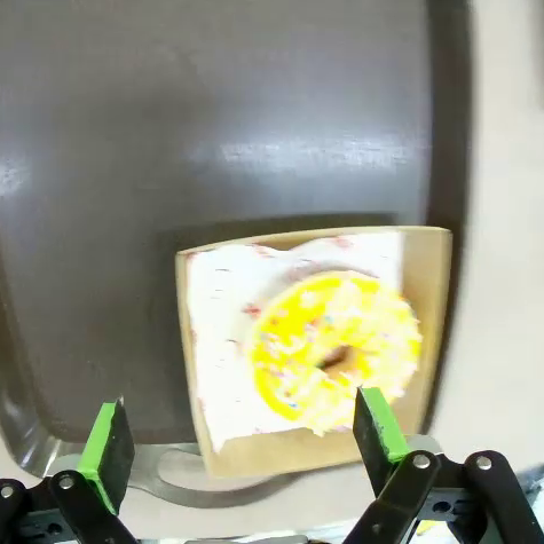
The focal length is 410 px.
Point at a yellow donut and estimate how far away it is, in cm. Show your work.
Location: (339, 332)
Edges: (260, 393), (407, 303)
Span in the image = sqrt((407 - 260)^2 + (393 - 303)^2) = 172 px
Physical span ≈ 9.1 cm
Distance from the camera = focal length * physical span / span in the image = 410 * 9.1 / 172 = 21.7 cm
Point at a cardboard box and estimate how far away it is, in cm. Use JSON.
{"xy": [263, 455], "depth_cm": 24.1}
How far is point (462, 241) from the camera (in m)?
0.205
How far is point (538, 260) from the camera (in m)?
0.245
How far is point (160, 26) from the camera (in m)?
0.182
